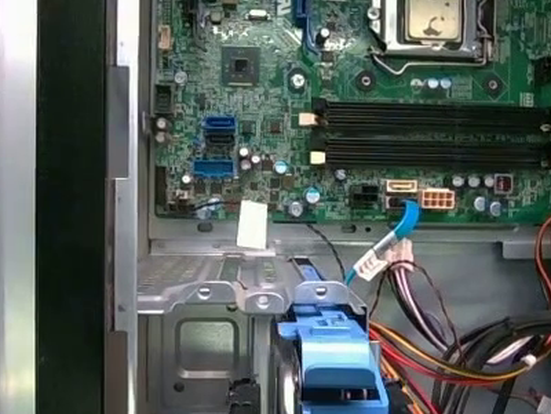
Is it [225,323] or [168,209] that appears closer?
[168,209]

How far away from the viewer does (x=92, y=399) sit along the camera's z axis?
15.4 cm

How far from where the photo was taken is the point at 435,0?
30.8cm

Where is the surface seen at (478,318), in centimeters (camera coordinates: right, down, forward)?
(12.4, 6.8, 33.2)

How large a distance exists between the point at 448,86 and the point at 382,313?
0.138 m

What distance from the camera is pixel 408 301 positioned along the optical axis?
0.985 feet

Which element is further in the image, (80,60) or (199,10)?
(199,10)

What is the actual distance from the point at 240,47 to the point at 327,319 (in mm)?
194

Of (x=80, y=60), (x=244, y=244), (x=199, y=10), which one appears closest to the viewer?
(x=80, y=60)

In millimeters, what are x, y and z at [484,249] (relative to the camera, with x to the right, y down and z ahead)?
(127, 25, 330)

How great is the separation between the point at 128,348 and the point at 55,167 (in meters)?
0.056

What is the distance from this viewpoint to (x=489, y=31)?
0.313 m

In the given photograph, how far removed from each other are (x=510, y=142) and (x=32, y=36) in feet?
0.942

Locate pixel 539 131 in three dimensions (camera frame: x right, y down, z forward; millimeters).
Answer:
(153, -44, 312)

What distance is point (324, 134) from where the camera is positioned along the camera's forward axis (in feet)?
1.008

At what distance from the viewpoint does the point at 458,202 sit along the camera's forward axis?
31.6 centimetres

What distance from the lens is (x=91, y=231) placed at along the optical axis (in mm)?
153

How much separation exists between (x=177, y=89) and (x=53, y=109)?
6.31 inches

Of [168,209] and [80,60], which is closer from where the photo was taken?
[80,60]

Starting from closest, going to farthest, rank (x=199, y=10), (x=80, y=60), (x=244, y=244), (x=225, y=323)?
(x=80, y=60), (x=244, y=244), (x=199, y=10), (x=225, y=323)

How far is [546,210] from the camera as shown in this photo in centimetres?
32.0

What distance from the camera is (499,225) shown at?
0.328 m
